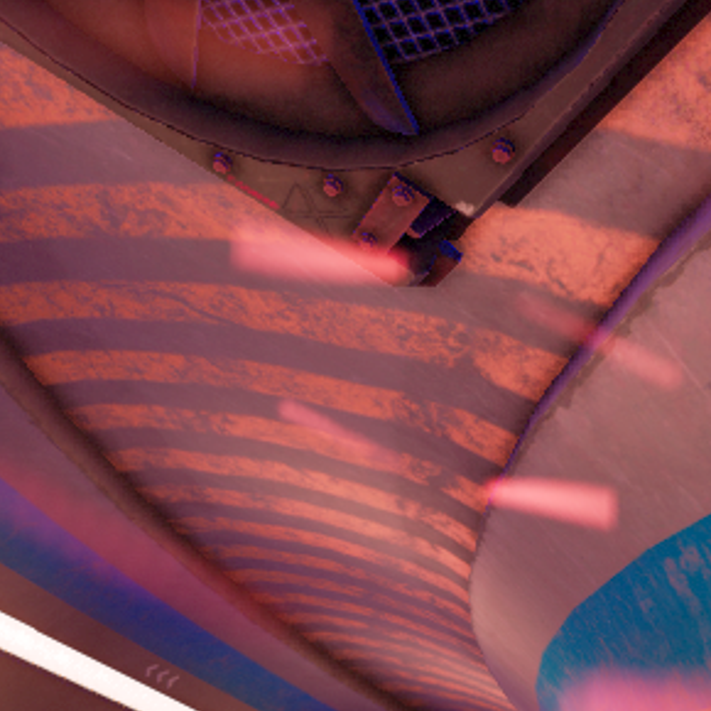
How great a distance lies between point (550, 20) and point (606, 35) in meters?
0.74

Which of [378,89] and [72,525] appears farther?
[72,525]

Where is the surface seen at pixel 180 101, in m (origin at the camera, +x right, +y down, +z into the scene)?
(-1.25, -1.85, 6.10)

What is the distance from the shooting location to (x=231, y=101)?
609 cm

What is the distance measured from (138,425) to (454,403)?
25.1 ft

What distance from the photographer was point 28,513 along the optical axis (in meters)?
17.4

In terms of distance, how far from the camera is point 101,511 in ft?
57.3

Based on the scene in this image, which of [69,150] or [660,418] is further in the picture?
[69,150]

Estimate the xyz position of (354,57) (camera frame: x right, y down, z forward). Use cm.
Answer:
(2, -183, 498)

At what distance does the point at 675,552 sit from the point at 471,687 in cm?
1981

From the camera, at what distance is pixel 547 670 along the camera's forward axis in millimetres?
12053

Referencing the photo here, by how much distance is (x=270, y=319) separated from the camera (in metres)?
10.2

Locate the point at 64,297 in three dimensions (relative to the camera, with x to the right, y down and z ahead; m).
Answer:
(-4.00, -0.78, 11.72)

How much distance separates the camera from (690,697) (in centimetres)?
731

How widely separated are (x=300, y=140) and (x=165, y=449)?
10942 millimetres

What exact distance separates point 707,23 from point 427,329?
15.0 feet

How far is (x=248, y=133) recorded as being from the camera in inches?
235

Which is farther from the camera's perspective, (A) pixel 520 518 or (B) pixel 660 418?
(A) pixel 520 518

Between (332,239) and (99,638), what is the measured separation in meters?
18.8

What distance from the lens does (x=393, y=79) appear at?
4.96 meters

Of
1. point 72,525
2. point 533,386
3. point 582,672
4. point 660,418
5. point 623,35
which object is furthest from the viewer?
point 72,525

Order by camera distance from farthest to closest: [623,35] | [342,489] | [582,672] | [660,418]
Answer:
[342,489]
[582,672]
[660,418]
[623,35]

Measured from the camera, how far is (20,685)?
20244 mm
